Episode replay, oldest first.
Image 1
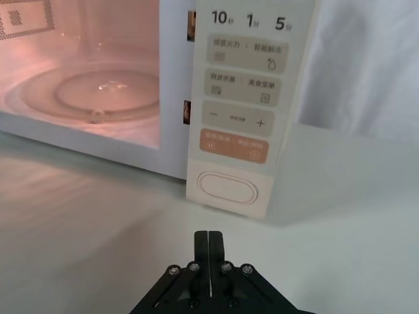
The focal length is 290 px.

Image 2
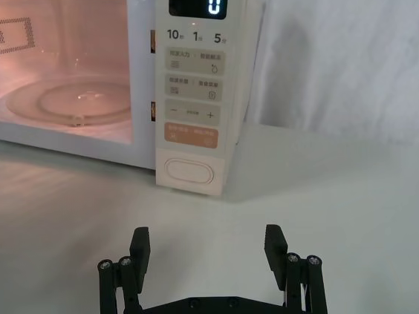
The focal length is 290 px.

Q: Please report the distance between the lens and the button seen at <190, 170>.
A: 334 mm
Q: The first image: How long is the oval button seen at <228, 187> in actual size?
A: 56 mm
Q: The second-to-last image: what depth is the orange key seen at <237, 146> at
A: 250 mm
